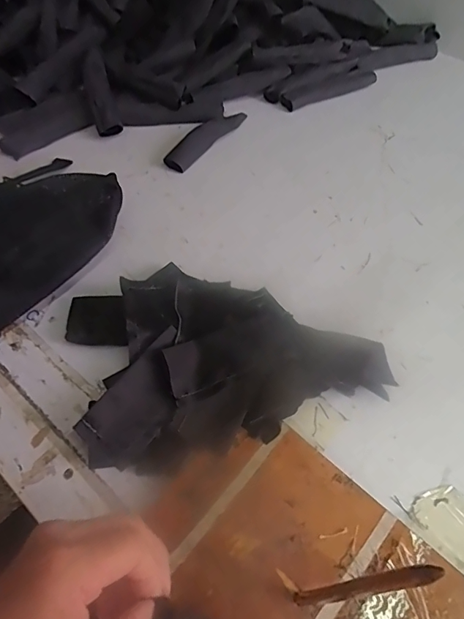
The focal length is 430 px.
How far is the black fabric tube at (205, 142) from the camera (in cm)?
57.3
